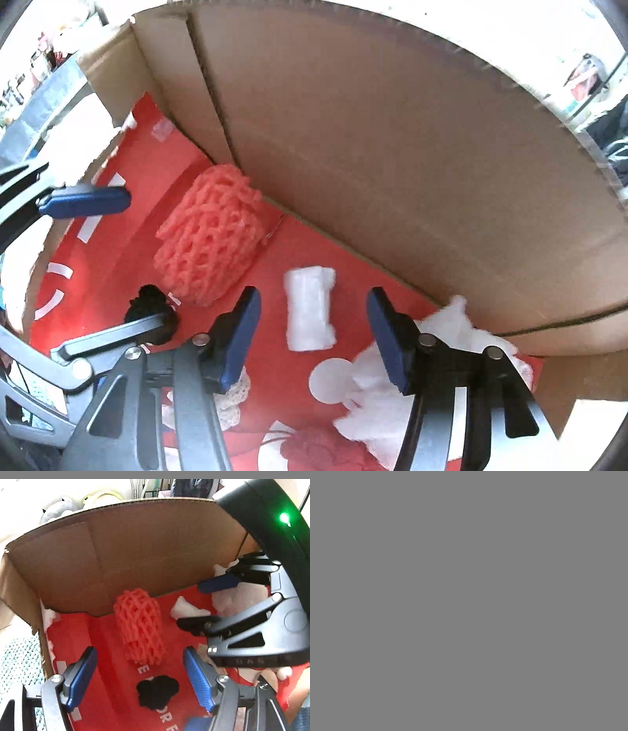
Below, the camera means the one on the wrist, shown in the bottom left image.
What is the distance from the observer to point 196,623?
136 mm

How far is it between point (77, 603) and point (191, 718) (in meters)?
0.174

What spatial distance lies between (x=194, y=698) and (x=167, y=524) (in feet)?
0.600

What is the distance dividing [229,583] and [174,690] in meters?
0.129

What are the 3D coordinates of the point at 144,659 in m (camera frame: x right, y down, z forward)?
(-0.009, 0.050, 0.132)

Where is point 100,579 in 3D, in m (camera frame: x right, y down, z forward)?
(-0.052, -0.024, 0.136)

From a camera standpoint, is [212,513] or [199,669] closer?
[199,669]

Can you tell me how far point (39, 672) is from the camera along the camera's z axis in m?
0.136

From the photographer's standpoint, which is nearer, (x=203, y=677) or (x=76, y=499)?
(x=203, y=677)

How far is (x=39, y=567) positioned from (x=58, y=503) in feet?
4.513

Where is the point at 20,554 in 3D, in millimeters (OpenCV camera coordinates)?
(-95, -38, 71)

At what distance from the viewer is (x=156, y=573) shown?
16.8 centimetres

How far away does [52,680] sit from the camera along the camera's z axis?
0.202 ft

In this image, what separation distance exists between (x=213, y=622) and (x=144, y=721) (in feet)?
0.410

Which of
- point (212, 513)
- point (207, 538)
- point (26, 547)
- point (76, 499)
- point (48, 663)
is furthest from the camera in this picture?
point (76, 499)

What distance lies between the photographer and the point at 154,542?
129mm

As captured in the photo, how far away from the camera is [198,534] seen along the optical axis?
5.61 inches

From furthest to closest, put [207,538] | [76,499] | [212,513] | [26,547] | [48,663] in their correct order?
[76,499] → [207,538] → [212,513] → [48,663] → [26,547]

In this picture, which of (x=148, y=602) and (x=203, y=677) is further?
(x=148, y=602)

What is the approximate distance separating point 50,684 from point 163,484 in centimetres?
166.3

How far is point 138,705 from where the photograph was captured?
0.450ft

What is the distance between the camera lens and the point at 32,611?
94mm

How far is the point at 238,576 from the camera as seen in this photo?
0.472 feet
